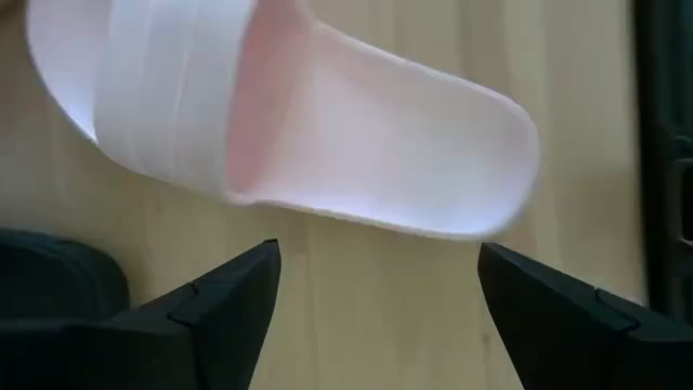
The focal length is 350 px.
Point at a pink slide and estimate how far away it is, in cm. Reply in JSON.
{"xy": [403, 163], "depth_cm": 19.1}
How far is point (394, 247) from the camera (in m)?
0.194
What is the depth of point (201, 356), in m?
0.061
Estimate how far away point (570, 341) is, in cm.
6.9
